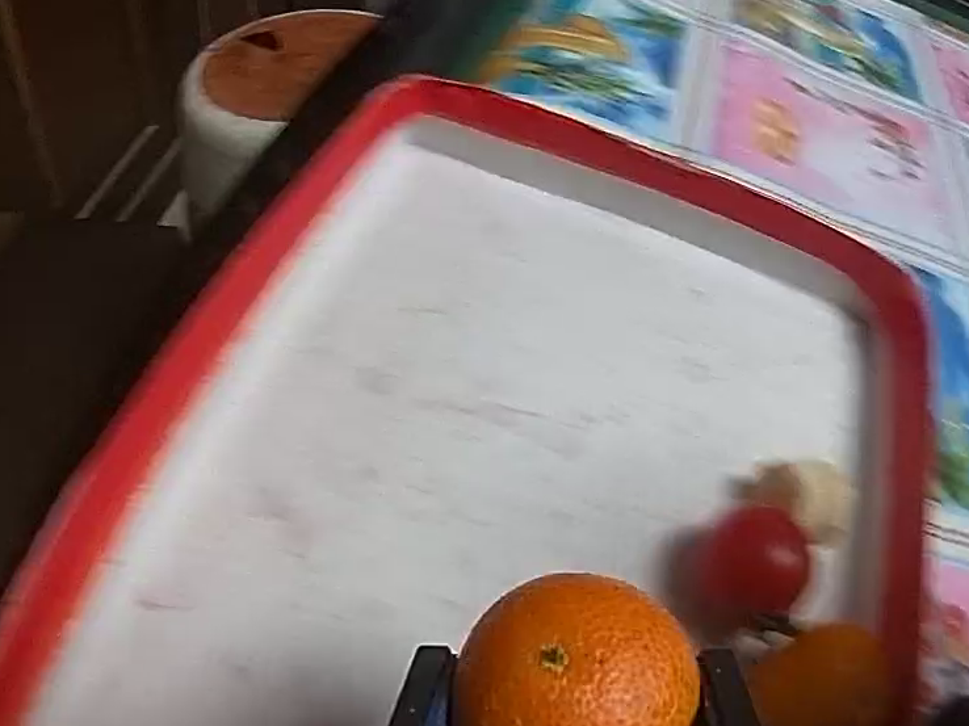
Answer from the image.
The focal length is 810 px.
Question: Suppose someone stood far beyond both objects, looking straight back toward the camera. Which would be farther from them, the orange @ (573, 683) or the tomato @ (755, 553)?
Answer: The orange.

Question: A pointer held at the orange @ (573, 683) should indicate the tomato @ (755, 553). Which way in the image does it aim horizontally, left or right?
Answer: Right.

Question: Poking the tomato @ (755, 553) so it moves toward the image's vertical centre line: left or right side?
Answer: Right.

